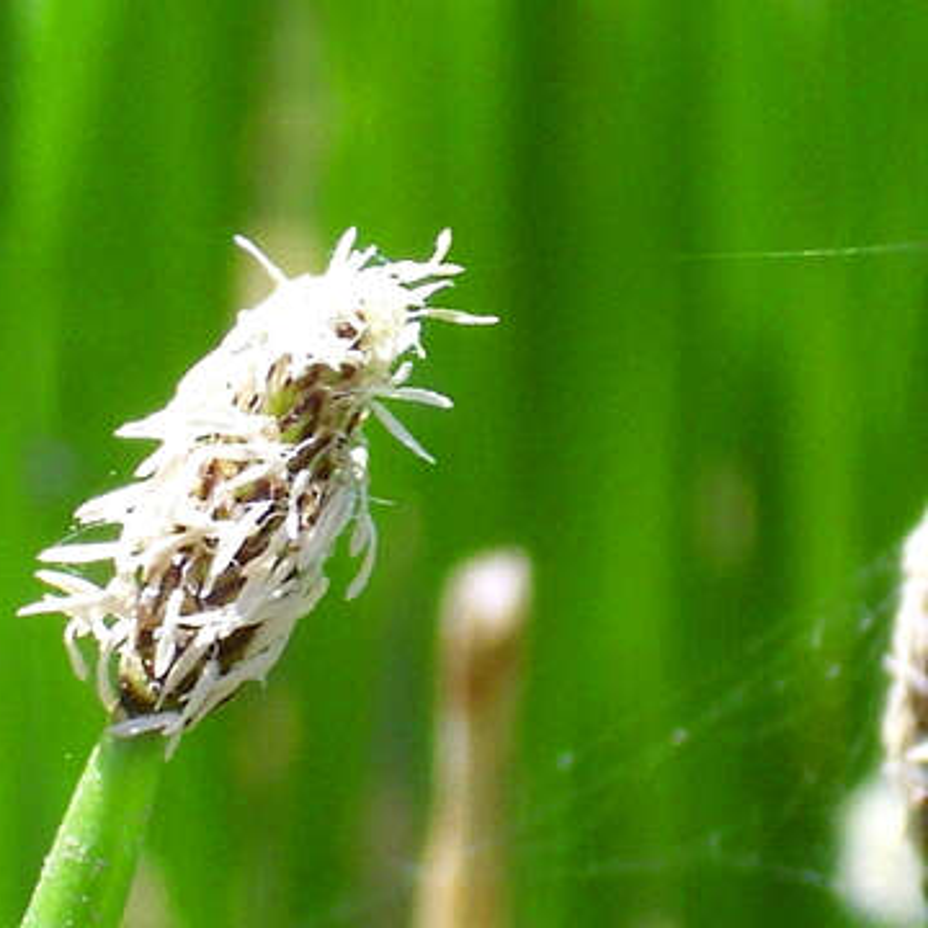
What is the depth value of the dried seed head at (248,488) in cm? Number only.
Answer: 6.9
The dried seed head at (248,488) width in cm? Number only.
Answer: 0.7
How long do you think the dried seed head at (248,488) is in cm? Number only.
Answer: 1.5
